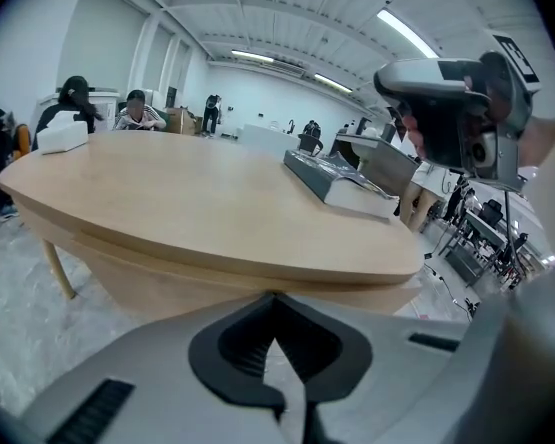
<question>Which lies at the greater depth: point 266,115 or point 186,127?</question>
<answer>That's point 266,115.</answer>
<question>Quick one: depth of point 186,209, in cm? No need to be exact.</question>
<answer>I'd estimate 12 centimeters.</answer>
<question>does point 293,109 exceed 210 centimeters in distance from the camera
Write 1 for yes and 0 for no.</question>
<answer>1</answer>
<question>Let me know the depth of point 227,123. (Unit: cm) No need to be exact.</question>
<answer>Close to 438 centimeters.</answer>
<question>Quick one: point 142,165 nearer the lens than point 363,188? Write 1 for yes and 0 for no.</question>
<answer>1</answer>
<question>Point 363,188 is how far from point 186,209, in cm? No need to be exact.</question>
<answer>Best guess: 25 centimeters.</answer>
